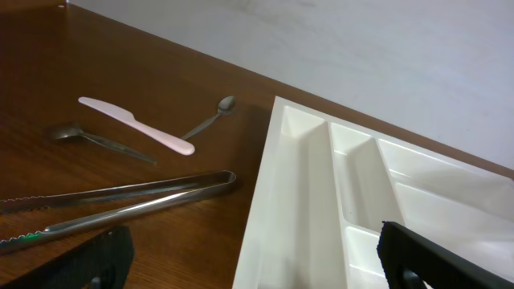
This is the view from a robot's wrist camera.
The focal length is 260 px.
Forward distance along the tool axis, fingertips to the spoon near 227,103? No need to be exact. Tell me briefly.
Approximately 0.38 meters.
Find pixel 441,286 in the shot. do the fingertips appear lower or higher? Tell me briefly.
The fingertips are higher in the shot.
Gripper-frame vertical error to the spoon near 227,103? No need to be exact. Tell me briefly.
Move 0.07 meters down.
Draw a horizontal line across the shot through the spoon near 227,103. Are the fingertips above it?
No.
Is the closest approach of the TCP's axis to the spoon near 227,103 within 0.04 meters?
No
